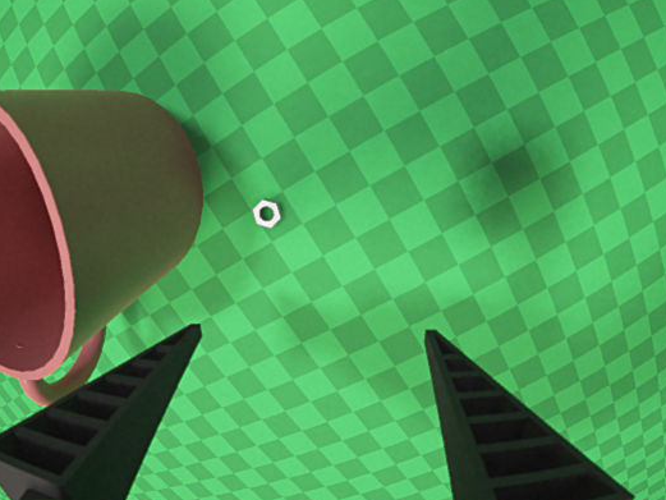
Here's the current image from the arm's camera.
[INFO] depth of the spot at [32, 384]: 11.6cm
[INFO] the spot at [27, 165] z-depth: 14.4cm
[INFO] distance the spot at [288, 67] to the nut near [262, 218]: 5.9cm
